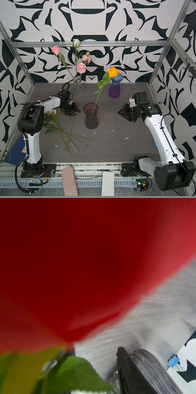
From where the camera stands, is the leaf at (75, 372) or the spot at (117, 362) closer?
the leaf at (75, 372)
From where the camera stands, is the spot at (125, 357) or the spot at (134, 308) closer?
the spot at (125, 357)
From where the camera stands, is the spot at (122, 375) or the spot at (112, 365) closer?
the spot at (122, 375)
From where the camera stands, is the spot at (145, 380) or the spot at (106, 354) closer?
the spot at (145, 380)
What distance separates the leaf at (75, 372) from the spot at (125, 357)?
roughly 3.6 cm
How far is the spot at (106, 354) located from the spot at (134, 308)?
roughly 6.6 cm
